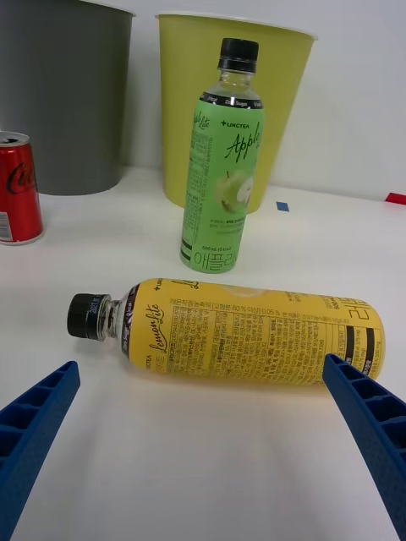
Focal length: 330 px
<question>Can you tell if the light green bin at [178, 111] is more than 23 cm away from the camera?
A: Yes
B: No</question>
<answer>A: Yes</answer>
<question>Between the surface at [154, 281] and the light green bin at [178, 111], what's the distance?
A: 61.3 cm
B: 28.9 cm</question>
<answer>B: 28.9 cm</answer>
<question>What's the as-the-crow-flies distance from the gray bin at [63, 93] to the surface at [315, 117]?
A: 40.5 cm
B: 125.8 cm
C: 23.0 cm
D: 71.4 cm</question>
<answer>A: 40.5 cm</answer>
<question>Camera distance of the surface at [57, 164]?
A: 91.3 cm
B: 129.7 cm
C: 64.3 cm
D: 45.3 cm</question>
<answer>D: 45.3 cm</answer>
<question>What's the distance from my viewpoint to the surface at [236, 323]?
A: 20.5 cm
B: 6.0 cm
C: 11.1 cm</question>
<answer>A: 20.5 cm</answer>
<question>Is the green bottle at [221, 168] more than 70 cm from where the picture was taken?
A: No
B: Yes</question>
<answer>A: No</answer>
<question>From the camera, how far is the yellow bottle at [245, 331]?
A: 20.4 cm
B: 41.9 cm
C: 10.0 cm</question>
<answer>A: 20.4 cm</answer>
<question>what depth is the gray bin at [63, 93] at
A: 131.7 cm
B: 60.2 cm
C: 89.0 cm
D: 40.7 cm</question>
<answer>D: 40.7 cm</answer>
